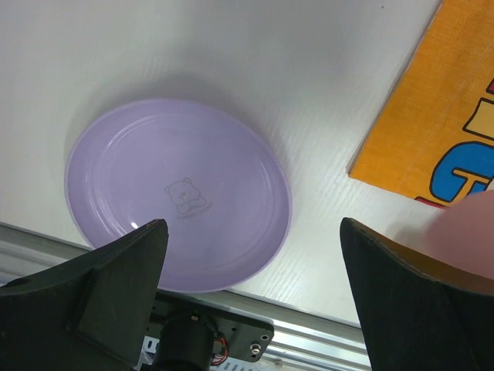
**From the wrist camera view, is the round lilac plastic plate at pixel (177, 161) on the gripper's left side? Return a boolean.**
True

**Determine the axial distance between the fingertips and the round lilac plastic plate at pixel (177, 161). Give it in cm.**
11.0 centimetres

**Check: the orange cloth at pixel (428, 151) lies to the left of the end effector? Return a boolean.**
False

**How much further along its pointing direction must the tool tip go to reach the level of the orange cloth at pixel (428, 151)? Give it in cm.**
10.8 centimetres

